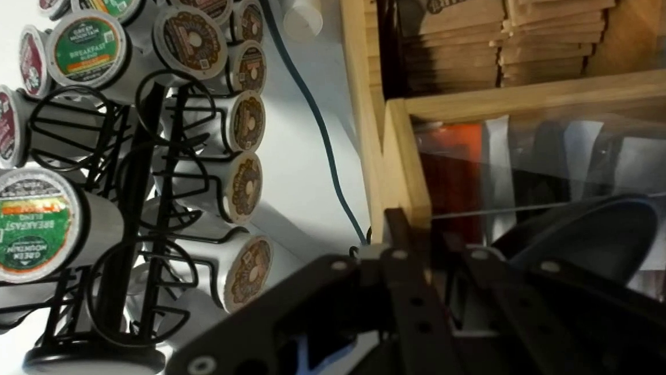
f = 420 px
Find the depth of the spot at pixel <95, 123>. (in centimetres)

28.0 cm

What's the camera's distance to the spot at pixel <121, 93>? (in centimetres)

26.1 cm

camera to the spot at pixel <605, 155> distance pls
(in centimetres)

17.2 cm

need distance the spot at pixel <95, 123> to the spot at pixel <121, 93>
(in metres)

0.036 m

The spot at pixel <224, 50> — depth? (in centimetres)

30.1 cm

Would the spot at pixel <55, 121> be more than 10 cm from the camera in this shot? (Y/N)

Y

